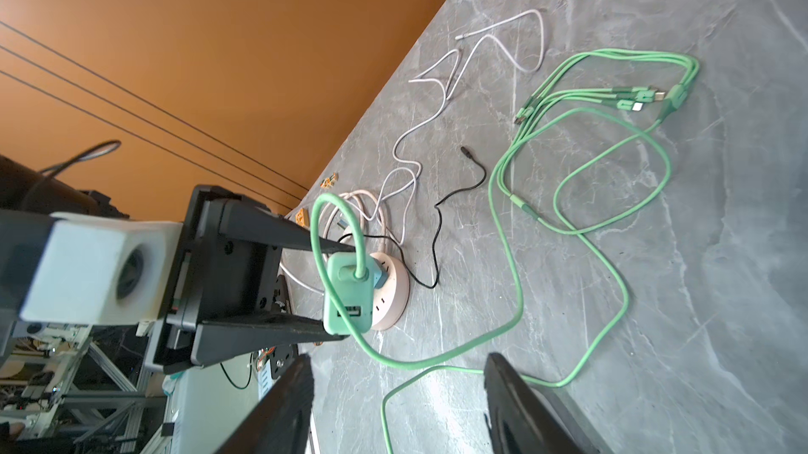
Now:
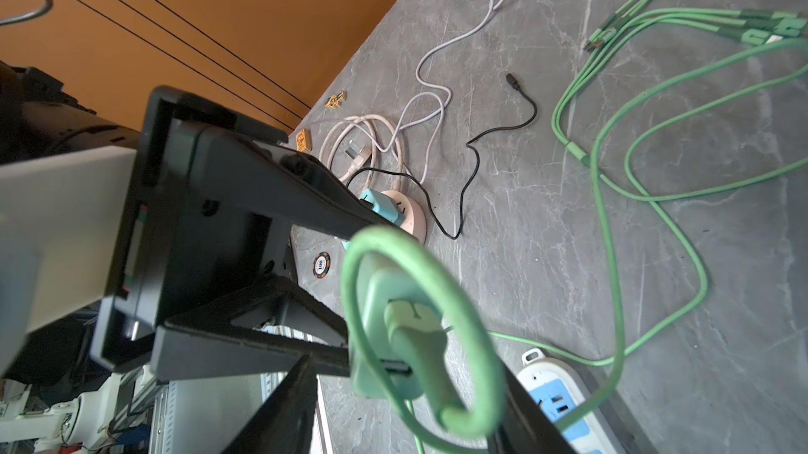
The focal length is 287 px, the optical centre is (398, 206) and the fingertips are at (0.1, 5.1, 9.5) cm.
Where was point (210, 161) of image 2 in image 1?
[232, 216]
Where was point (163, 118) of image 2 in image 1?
[199, 201]
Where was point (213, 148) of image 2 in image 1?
[233, 209]
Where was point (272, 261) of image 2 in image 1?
[264, 298]
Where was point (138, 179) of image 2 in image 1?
[185, 237]
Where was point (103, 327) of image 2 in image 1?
[155, 342]
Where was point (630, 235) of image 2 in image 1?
[568, 264]
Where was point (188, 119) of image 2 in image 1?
[214, 199]
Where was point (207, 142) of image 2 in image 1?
[230, 206]
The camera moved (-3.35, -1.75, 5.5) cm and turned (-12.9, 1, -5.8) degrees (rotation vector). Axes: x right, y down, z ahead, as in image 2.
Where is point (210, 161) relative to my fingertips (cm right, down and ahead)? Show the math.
In image 1: (232, 216)
Lens distortion: small, but non-square pixels can throw off triangulation
Depth by eye ≈ 9.5 cm
Right of the camera = (x - centre x) × depth / focal length = (210 - 398) × 9.5 / 287 = -6.2 cm
Down from the camera = (y - centre y) × depth / focal length = (161 - 206) × 9.5 / 287 = -1.5 cm
From the fingertips = (right, down, depth) - fingertips = (-6.2, -1.5, 9.5) - (0.1, 5.1, 9.5) = (-6.3, -6.6, 0.0) cm
Would closing now pinch that exact spot? no
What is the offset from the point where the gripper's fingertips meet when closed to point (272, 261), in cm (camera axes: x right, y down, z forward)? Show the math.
In image 1: (264, 298)
Lens distortion: small, but non-square pixels can throw off triangulation
Depth by eye ≈ 15.4 cm
Right of the camera ≈ -6.8 cm
Down from the camera ≈ 2.8 cm
From the fingertips = (right, down, depth) - fingertips = (-6.8, 2.8, 15.4) - (0.1, 5.1, 9.5) = (-6.9, -2.3, 5.9) cm
Would closing now pinch that exact spot? no
